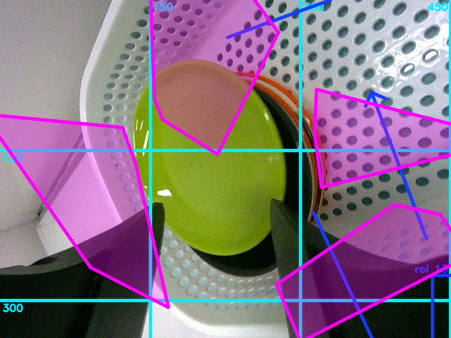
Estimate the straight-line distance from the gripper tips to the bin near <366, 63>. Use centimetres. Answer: 13.0 cm from the fingertips.
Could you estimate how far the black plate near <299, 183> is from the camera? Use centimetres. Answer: Around 17.6 cm.
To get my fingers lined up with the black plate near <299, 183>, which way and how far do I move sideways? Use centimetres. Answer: That's 5.1 cm right.
